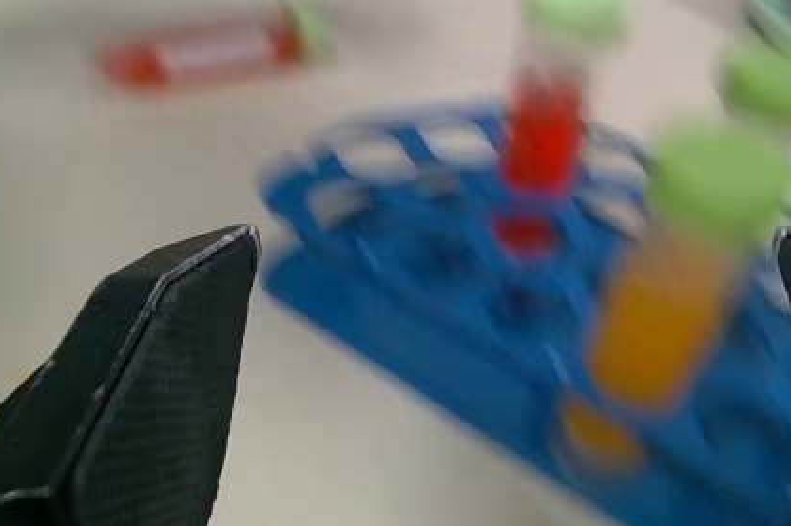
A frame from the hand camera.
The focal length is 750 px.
Q1. For the longest reach from an image edge to the loose tube, should the arm enter from the right or left edge?
A1. Right

Q2. Which side should I shove the loose tube from, right or left, so it slides out of the frame across the more distant side edge?
A2. Left

